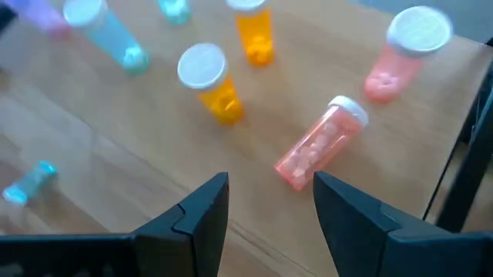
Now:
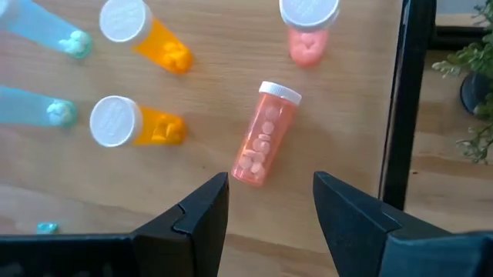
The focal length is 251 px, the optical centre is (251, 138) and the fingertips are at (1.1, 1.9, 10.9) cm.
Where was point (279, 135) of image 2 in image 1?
[333, 150]
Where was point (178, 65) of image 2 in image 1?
[258, 58]
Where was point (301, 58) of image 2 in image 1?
[375, 90]
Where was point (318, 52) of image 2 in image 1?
[392, 91]
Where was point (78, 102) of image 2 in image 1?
[153, 57]
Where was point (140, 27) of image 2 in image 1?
[259, 2]
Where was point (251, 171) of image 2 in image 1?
[293, 174]
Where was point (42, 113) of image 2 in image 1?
[122, 50]
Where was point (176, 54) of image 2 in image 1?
[262, 47]
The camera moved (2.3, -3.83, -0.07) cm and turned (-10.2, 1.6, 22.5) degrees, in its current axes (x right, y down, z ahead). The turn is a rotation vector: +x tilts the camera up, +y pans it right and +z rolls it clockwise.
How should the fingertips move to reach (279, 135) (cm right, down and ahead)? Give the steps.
In image 1: (333, 150)
Lens distortion: small
Corrected for the turn = (333, 150) rotated by (10.2, -1.6, -22.5) degrees = (316, 75)
Shift in y = 75 − 135 = -60 px
Pixels from centre = 75 − 138 = -63 px
Depth = (focal length × move down − pixels from centre × move ahead) / shift = (251 × (-3.83) − (-63) × (-0.07)) / (-60) = (-961.33 − 4.41) / (-60) = -965.74 / (-60) = 16.1 cm
Right of the camera = (x − centre x) × depth / focal length = (279 − 251) × 16.1 / 251 = 1.8 cm
Down from the camera = (y − centre y) × depth / focal length = (135 − 138) × 16.1 / 251 = -0.2 cm
From the fingertips = (right, down, depth) − fingertips = (1.8, -0.2, 16.1) − (1.1, 1.9, 10.9) = (0.7, -2.1, 5.2) cm
Would closing now pinch that exact spot? no
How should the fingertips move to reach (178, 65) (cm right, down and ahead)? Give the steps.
In image 1: (258, 58)
Lens distortion: small
Corrected for the turn = (258, 58) rotated by (10.2, -1.6, -22.5) degrees = (209, 11)
Shift in y = 11 − 65 = -54 px
Pixels from centre = 11 − 138 = -127 px
Depth = (focal length × move down − pixels from centre × move ahead) / shift = (251 × (-3.83) − (-127) × (-0.07)) / (-54) = (-961.33 − 8.89) / (-54) = -970.22 / (-54) = 18.0 cm
Right of the camera = (x − centre x) × depth / focal length = (178 − 251) × 18.0 / 251 = -5.2 cm
Down from the camera = (y − centre y) × depth / focal length = (65 − 138) × 18.0 / 251 = -5.2 cm
From the fingertips = (right, down, depth) − fingertips = (-5.2, -5.2, 18.0) − (1.1, 1.9, 10.9) = (-6.3, -7.1, 7.1) cm
Would closing now pinch that exact spot? no
